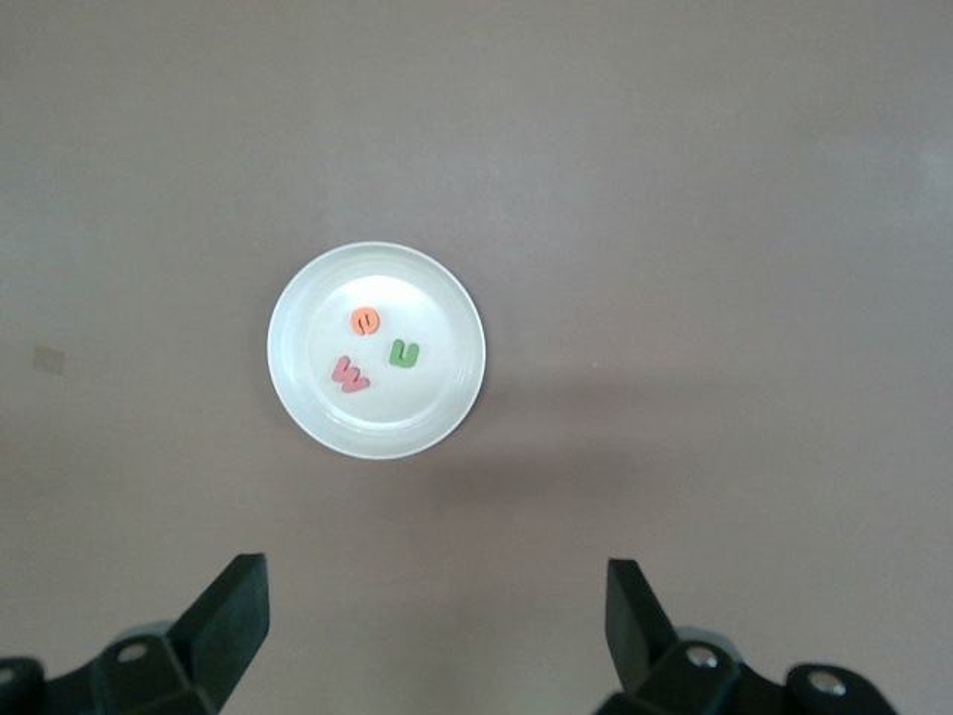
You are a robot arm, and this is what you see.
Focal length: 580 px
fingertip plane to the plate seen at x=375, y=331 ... 38.3cm
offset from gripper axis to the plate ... Left: 8.3cm and up: 4.2cm
